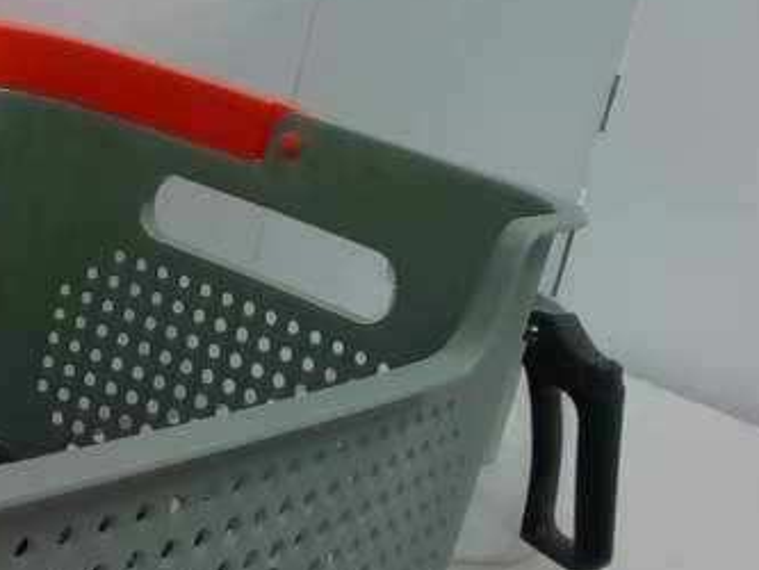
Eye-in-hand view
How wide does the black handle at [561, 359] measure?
4.0 cm
